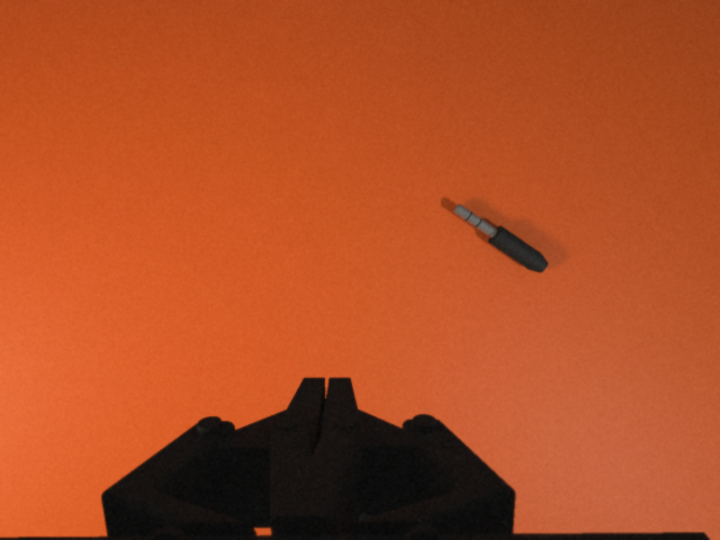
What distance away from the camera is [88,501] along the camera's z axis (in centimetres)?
27.5

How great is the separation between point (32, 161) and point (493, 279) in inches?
10.64

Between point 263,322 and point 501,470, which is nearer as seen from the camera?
point 263,322

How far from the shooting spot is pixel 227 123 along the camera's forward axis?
292 millimetres

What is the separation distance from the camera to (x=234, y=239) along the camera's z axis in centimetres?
29.1

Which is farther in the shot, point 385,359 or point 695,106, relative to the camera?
point 695,106

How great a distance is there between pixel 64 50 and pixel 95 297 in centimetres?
13.5

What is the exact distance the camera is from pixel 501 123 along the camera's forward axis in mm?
322

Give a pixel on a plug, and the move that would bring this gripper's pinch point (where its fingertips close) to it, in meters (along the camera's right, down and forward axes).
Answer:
[505,241], offset (0.096, -0.052, 0.183)

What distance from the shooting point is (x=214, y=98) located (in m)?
0.291

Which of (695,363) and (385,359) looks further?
(695,363)

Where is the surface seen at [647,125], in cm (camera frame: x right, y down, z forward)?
(19.2, -9.6, 34.1)

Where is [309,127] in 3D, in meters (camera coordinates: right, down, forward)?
(-0.029, -0.084, 0.300)

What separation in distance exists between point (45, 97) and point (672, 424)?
0.430 m

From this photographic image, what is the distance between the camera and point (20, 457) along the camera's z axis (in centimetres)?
27.0

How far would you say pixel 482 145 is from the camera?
320 millimetres

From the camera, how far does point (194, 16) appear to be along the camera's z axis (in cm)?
28.9

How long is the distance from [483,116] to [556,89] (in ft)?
0.178
